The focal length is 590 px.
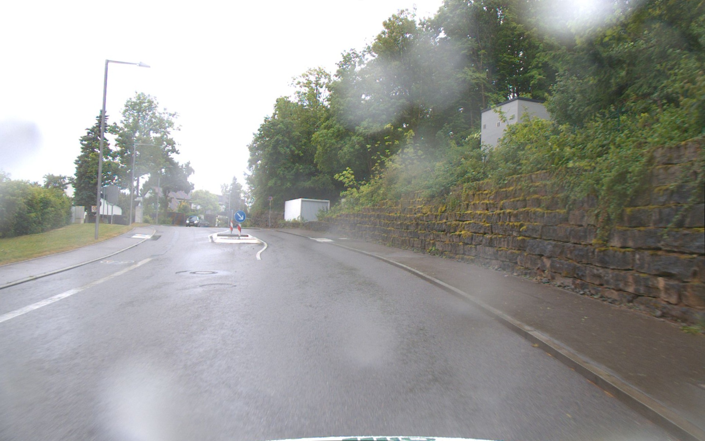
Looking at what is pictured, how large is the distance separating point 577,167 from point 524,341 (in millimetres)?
7587

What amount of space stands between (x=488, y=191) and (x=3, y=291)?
14299 millimetres

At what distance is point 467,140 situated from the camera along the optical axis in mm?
44552

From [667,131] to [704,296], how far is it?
369cm

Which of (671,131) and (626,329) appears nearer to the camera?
(626,329)

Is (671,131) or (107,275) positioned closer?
(671,131)

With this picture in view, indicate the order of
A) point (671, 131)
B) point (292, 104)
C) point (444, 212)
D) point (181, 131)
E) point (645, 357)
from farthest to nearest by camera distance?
point (181, 131)
point (292, 104)
point (444, 212)
point (671, 131)
point (645, 357)

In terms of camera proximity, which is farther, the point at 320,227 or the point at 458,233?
the point at 320,227

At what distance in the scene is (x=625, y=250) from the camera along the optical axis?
10499 millimetres

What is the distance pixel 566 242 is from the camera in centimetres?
1350

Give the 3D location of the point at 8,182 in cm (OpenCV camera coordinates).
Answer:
(-1706, -162, 2895)

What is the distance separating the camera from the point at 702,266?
8355 mm

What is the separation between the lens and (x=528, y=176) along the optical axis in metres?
17.2

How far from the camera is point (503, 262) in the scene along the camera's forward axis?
1704cm

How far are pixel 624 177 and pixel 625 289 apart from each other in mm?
2238

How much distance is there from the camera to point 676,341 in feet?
23.5

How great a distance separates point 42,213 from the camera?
35.3 m

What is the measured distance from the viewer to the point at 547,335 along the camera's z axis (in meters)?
7.52

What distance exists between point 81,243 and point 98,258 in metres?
6.57

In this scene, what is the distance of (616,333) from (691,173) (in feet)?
11.0

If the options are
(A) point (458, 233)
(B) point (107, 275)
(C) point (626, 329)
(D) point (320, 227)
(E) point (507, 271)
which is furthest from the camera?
(D) point (320, 227)

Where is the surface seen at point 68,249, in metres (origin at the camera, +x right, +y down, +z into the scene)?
(-10.61, 1.14, 21.67)

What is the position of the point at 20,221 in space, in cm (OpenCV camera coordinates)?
(-1773, 24, 3110)
